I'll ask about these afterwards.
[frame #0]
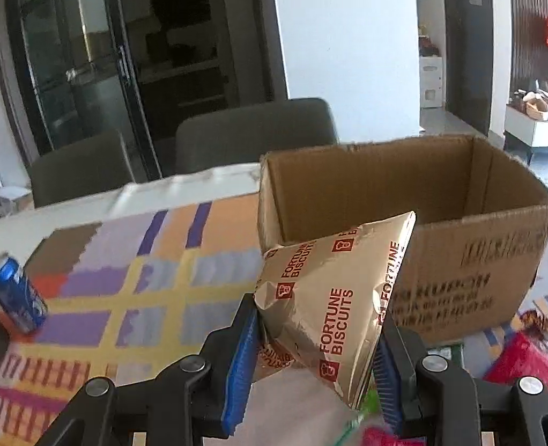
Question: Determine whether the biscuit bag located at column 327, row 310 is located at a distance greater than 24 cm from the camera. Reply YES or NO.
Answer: NO.

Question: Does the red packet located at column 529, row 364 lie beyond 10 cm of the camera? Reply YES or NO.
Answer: YES.

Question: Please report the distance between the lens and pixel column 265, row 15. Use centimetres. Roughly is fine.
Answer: That's 114 cm.

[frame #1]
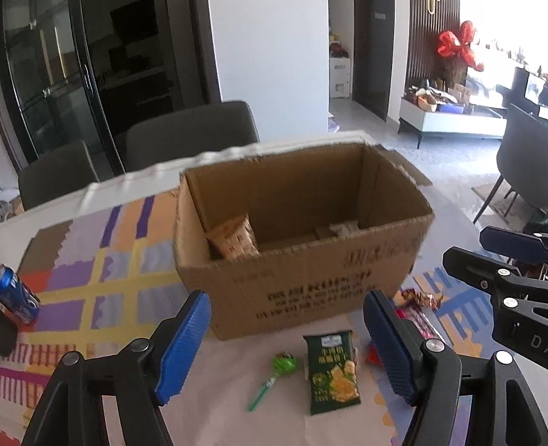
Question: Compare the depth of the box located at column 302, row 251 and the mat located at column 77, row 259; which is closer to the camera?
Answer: Going with the box.

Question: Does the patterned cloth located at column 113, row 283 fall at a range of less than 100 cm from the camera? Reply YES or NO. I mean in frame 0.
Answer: YES.

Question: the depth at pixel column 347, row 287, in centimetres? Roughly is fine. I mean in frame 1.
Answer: Looks like 25 cm.

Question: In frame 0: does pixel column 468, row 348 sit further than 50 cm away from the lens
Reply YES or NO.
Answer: NO.

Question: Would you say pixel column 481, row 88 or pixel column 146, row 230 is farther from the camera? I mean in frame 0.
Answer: Pixel column 481, row 88 is further.

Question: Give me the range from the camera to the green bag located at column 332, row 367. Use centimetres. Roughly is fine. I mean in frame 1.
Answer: I'd say 23 cm.

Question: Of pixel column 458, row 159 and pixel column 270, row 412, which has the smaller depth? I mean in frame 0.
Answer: Pixel column 270, row 412, it seems.

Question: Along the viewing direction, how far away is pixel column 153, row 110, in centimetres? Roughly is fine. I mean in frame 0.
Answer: Roughly 319 cm from the viewpoint.

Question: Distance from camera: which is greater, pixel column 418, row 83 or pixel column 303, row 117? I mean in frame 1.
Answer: Pixel column 418, row 83, I'd say.

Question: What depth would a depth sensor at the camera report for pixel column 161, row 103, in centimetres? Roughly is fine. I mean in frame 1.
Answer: I'd estimate 278 cm.

